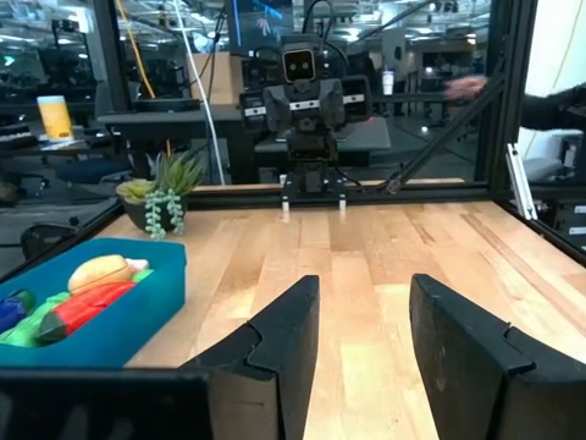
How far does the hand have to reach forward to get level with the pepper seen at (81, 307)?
It's 7.4 inches.
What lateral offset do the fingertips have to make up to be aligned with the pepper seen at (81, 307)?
8.7 inches to the left or so.
